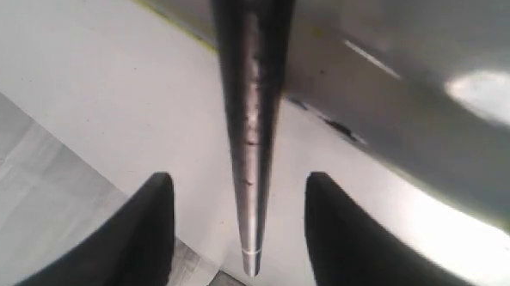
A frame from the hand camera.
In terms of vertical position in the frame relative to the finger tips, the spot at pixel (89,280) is further down.
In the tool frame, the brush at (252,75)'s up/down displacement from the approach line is 4 cm up.
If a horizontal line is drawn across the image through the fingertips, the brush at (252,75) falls above it.
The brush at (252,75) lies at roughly 9 cm from the camera.
